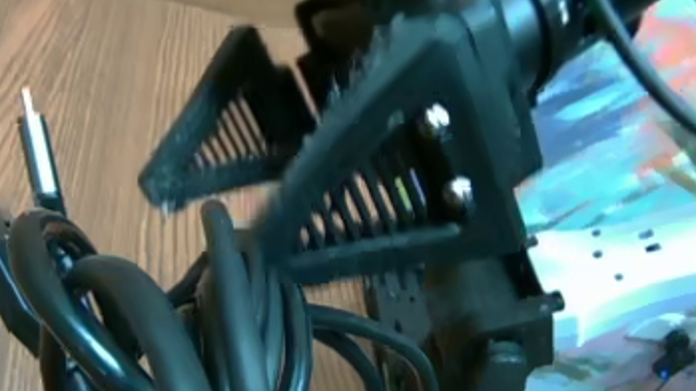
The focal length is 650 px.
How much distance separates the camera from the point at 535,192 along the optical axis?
118.8cm

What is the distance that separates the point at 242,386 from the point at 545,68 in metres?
0.190

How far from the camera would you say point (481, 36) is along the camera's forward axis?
163mm

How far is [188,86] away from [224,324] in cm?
66.5

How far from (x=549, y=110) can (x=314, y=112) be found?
0.863m

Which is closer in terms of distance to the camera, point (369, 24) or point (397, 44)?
point (397, 44)

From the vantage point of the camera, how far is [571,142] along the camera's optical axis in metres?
1.117

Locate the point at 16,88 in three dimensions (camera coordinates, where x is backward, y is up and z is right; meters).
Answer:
(-0.617, 0.106, -0.327)

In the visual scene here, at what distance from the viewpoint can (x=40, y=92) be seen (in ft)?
2.048

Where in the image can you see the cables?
[126, 360]

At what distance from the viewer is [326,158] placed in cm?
16.2

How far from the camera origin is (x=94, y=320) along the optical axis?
0.091 m

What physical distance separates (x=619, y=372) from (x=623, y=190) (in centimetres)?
57.7

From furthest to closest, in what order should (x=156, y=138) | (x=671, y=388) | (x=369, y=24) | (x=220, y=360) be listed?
1. (x=671, y=388)
2. (x=156, y=138)
3. (x=369, y=24)
4. (x=220, y=360)

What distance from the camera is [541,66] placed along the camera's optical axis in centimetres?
23.7

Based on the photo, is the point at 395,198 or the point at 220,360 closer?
the point at 220,360

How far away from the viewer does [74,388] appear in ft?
0.337

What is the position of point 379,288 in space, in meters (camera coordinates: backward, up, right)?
(-0.561, -0.080, 0.026)
